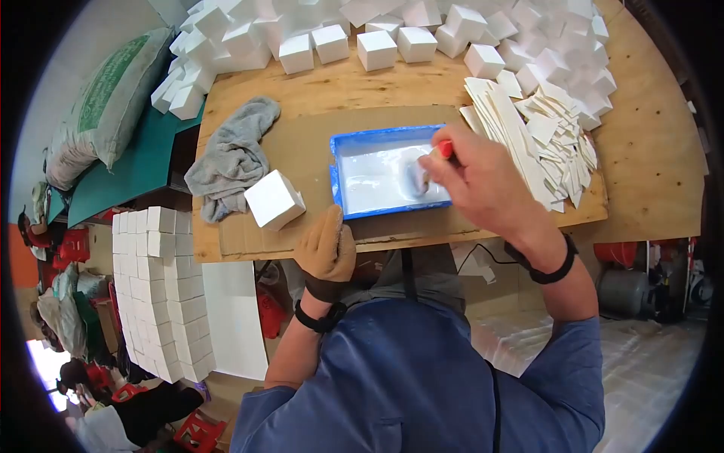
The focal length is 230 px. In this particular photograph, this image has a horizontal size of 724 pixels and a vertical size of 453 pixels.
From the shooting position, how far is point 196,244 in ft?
1.31

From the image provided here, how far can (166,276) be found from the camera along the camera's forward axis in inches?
19.86

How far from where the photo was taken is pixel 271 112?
15.62 inches

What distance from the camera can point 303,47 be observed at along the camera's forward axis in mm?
362

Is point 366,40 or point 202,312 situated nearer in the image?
point 366,40

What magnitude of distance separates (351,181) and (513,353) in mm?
912

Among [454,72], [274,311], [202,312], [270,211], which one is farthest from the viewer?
[274,311]

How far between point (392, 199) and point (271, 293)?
3.009ft

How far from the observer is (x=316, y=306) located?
15.58 inches

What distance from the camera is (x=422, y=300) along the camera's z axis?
1.688 feet

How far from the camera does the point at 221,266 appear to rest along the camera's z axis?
0.61m

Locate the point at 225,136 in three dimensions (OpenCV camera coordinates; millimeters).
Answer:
(-261, -171, 355)

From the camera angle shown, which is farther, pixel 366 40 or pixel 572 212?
pixel 572 212

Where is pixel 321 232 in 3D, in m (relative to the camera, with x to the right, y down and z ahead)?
(-0.063, 0.006, 0.328)

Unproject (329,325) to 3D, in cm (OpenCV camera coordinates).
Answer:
(-7.1, 19.4, 43.0)

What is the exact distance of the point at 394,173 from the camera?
0.37 meters

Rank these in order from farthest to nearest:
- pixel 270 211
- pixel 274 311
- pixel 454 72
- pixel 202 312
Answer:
pixel 274 311, pixel 202 312, pixel 454 72, pixel 270 211

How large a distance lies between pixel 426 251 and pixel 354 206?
0.896 feet

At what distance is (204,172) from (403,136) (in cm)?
35.8

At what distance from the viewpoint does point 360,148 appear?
364 millimetres

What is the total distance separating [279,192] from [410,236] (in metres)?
0.23

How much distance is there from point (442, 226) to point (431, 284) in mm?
204
